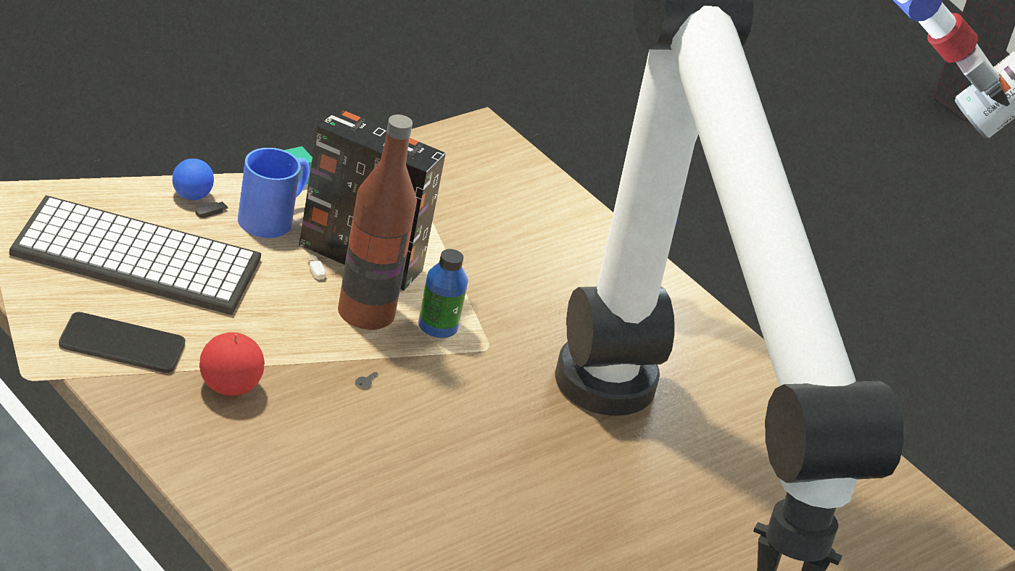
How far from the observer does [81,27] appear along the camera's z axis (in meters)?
5.109

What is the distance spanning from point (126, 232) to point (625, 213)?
2.244ft

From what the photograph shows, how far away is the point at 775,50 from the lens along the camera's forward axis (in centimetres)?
557.2

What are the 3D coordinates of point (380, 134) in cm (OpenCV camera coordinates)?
(-16.6, -19.7, 301.5)

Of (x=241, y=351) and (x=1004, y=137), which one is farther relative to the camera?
(x=1004, y=137)

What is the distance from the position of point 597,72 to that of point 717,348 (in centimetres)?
231.7

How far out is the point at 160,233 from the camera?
3.058 metres

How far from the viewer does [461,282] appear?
2.975m

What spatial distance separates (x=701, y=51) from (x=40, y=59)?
267.3cm

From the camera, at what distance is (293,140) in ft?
16.088

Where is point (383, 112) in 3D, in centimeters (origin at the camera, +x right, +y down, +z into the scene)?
(-27.0, -37.8, 505.2)

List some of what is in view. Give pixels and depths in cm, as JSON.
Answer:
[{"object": "phone", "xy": [122, 342], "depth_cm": 288.3}, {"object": "ball", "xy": [193, 179], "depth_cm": 312.0}]

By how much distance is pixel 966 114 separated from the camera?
3.205 meters

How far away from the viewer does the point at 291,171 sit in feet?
10.255

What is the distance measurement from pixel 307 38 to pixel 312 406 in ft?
8.160

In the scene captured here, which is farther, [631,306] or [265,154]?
[265,154]

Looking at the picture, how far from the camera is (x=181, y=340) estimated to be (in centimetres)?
290.5

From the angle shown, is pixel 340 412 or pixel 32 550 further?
pixel 340 412
